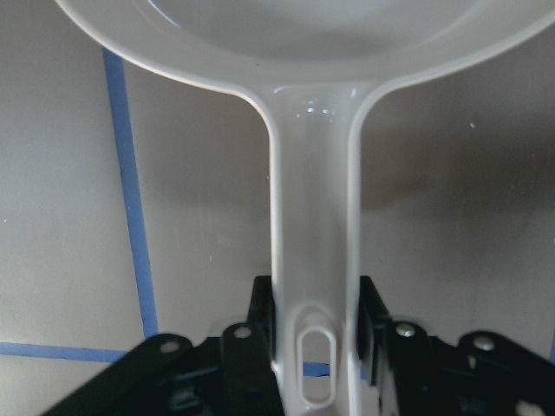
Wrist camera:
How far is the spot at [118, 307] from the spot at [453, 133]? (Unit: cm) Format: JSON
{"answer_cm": 21.3}
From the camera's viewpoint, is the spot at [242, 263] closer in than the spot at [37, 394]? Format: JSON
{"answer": true}
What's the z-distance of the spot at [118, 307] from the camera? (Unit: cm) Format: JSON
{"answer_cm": 24.6}
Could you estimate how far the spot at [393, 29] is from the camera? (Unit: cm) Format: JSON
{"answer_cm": 18.3}
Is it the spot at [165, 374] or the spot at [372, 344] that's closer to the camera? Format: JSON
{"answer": "spot at [165, 374]"}
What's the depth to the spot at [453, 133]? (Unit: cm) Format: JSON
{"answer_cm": 19.8}
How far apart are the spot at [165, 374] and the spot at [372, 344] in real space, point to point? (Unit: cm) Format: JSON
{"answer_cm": 6.0}
